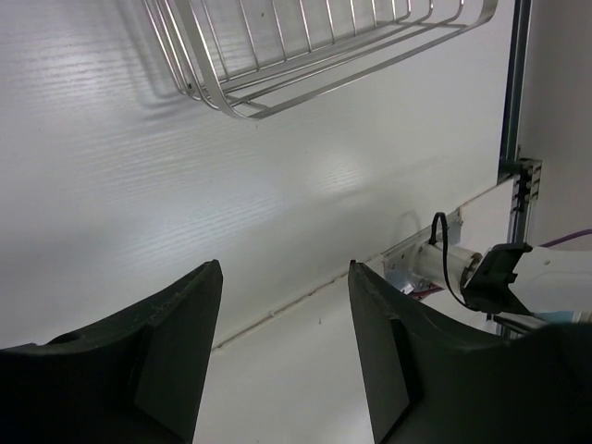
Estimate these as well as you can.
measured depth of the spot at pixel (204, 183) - 0.310 m.
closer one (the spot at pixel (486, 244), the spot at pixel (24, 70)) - The spot at pixel (24, 70).
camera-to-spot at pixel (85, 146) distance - 0.248 m.
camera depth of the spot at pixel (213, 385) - 0.365 m.
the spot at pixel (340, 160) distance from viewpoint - 0.406 m.
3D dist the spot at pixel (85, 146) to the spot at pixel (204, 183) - 0.093 m.
